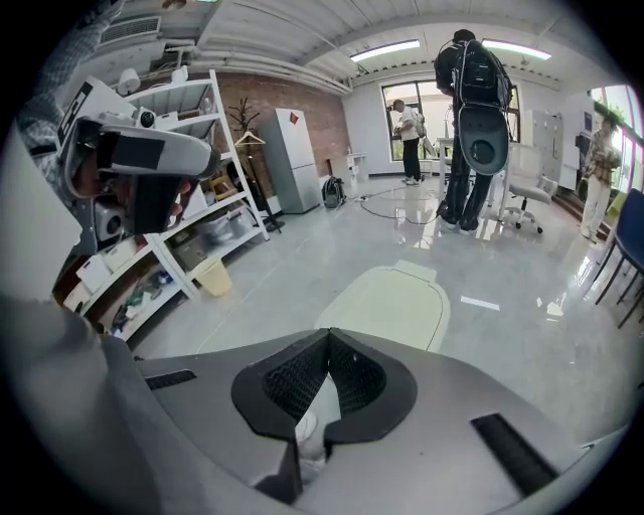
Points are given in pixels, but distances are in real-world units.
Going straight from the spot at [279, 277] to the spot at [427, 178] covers 3.84 metres.
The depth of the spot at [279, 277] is 1.11 metres.
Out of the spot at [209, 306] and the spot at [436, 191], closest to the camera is the spot at [209, 306].
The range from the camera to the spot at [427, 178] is 2.96 metres.
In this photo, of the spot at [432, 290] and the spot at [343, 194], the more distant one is the spot at [343, 194].
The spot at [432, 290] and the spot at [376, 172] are 4.69 metres apart.
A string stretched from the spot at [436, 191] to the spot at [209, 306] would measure 3.26 metres.
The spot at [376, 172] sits 4.01 metres from the camera.
